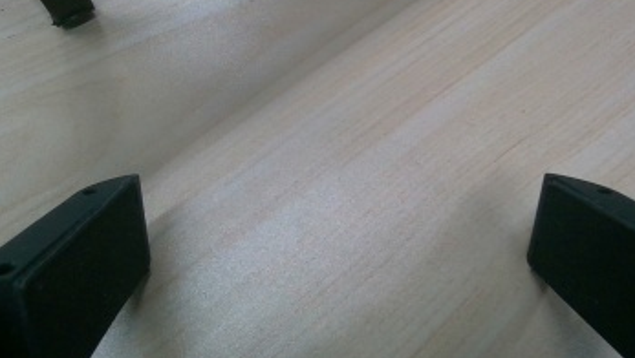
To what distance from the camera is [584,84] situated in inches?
6.20

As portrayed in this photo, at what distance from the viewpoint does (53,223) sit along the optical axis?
0.066 metres

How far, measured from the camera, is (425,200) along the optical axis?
135mm

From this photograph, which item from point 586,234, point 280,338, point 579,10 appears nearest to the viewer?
point 586,234

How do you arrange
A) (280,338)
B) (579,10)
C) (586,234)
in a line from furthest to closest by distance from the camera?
1. (579,10)
2. (280,338)
3. (586,234)

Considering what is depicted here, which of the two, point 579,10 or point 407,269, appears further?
point 579,10

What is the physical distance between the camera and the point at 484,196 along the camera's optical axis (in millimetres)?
137

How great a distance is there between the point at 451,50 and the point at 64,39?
160 mm

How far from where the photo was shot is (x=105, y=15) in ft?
0.534

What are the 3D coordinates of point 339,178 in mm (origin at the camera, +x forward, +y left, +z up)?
(137, -7, 0)

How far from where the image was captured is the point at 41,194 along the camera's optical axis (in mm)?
126

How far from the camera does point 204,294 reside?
120 millimetres

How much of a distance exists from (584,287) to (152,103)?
0.465 ft

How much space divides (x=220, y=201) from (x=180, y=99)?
0.045m

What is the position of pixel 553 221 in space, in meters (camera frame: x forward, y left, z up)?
(0.090, -0.052, -0.009)

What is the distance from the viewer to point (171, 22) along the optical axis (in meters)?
0.162

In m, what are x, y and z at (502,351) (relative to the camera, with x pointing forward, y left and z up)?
(0.118, -0.053, -0.049)

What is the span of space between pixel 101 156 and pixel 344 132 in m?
0.088

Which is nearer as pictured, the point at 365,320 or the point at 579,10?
the point at 365,320

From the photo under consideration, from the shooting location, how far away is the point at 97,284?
7.2cm

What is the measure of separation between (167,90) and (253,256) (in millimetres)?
74

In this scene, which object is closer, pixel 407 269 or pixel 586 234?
pixel 586 234
